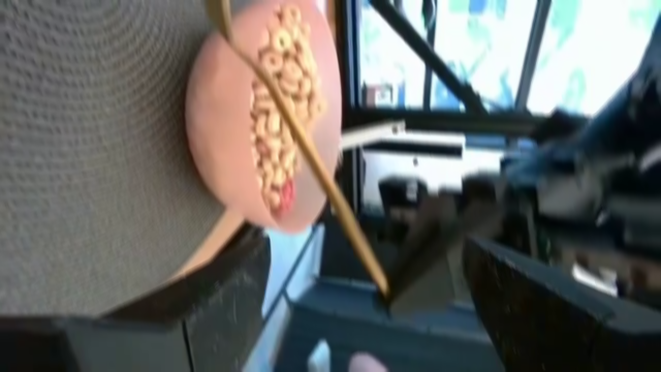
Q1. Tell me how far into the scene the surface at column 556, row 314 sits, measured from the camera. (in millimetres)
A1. 67 mm

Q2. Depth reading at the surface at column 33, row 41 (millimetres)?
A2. 142 mm

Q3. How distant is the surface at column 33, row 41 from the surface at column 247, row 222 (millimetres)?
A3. 220 mm

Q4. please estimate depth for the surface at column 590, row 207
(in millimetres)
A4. 168 mm

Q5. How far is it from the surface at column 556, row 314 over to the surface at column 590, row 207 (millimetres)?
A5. 134 mm

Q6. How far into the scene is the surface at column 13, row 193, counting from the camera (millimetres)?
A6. 141 mm

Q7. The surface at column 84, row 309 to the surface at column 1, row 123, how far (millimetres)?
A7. 100 mm

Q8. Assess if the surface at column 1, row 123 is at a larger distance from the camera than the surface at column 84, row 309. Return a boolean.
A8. False

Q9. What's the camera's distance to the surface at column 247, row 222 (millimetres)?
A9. 336 mm

